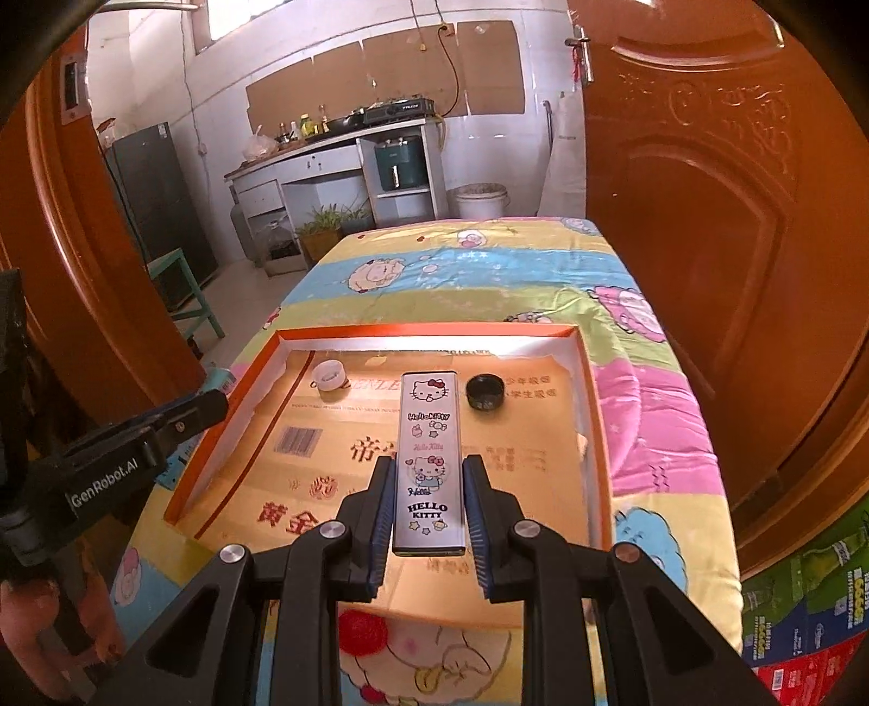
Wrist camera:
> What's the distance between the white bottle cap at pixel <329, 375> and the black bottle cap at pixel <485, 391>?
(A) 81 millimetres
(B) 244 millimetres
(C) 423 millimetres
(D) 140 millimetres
D
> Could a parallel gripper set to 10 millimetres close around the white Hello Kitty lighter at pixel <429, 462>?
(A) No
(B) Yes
A
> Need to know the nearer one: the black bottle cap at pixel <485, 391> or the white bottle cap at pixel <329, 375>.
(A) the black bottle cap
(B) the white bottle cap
A
